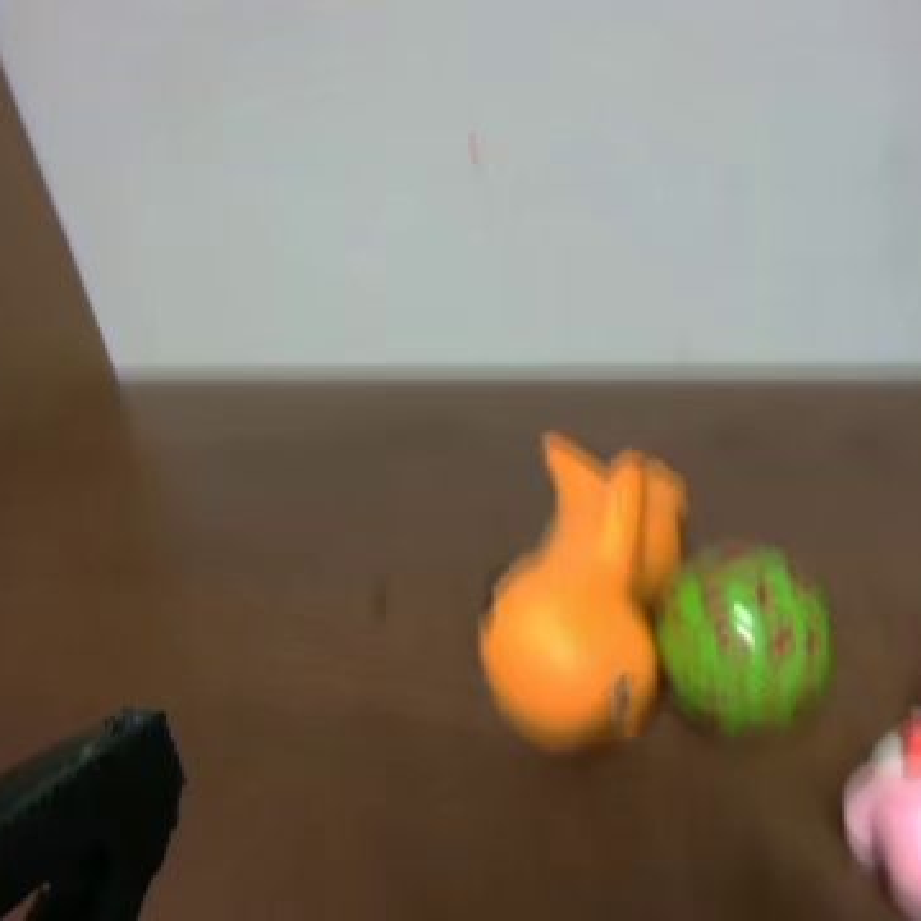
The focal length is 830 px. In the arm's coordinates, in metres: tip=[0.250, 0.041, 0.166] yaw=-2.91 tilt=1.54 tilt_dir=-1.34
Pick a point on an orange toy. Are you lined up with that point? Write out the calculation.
Orange toy: pixel (569, 656)
Going straight down, the gripper lands: below the picture
Error right in the picture ≈ -0.004 m
Error up in the picture ≈ 0.162 m
Picture right, in the arm's axes = (cos(yaw), sin(yaw)) = (cos(-2.91), sin(-2.91)) = (-0.973, -0.230)
Picture up, in the arm's axes = (-sin(yaw), cos(yaw)) = (0.230, -0.973)
Move = error right × picture right + error up × picture up = -0.004 × (-0.973, -0.230) + 0.162 × (0.230, -0.973) = (0.041, -0.157) m
Target = tip + move = (0.250, 0.041) + (0.041, -0.157) = (0.291, -0.116) m
Length of the move = √(0.041² + (-0.157)²) = 0.162 m
Lined up (within 0.02 m)? 0.162 ≥ 0.02, so no
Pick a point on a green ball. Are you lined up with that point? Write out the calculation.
Green ball: pixel (745, 615)
Going straight down, the gripper lands: below the picture
Error right in the picture ≈ 0.059 m
Error up in the picture ≈ 0.168 m
Picture right, in the arm's axes = (cos(yaw), sin(yaw)) = (cos(-2.91), sin(-2.91)) = (-0.973, -0.230)
Picture up, in the arm's axes = (-sin(yaw), cos(yaw)) = (0.230, -0.973)
Move = error right × picture right + error up × picture up = 0.059 × (-0.973, -0.230) + 0.168 × (0.230, -0.973) = (-0.019, -0.177) m
Target = tip + move = (0.250, 0.041) + (-0.019, -0.177) = (0.231, -0.136) m
Length of the move = √((-0.019)² + (-0.177)²) = 0.178 m
Lined up (within 0.02 m)? 0.178 ≥ 0.02, so no
